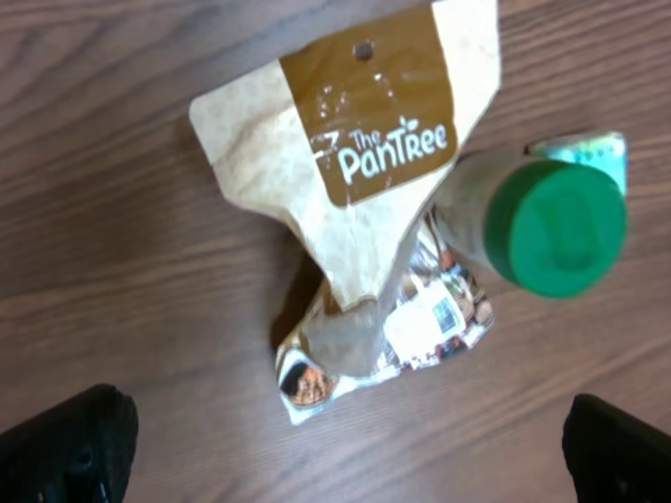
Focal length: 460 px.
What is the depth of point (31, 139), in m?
0.223
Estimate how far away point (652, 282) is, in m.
0.348
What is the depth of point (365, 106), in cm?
18.7
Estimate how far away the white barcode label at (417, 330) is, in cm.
28.7
